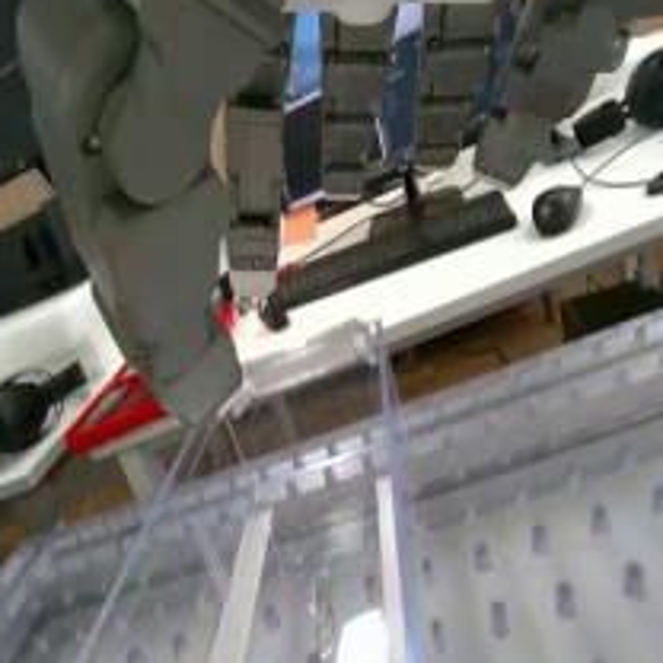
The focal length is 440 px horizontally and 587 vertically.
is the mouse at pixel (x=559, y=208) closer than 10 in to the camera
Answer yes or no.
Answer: no
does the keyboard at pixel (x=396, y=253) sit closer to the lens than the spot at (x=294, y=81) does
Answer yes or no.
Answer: yes
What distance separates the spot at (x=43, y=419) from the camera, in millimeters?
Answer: approx. 718 mm
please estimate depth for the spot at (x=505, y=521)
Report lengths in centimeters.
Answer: approx. 20 cm
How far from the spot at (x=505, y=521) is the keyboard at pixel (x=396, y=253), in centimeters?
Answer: approx. 55 cm
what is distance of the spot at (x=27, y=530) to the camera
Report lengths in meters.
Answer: approx. 0.69 m
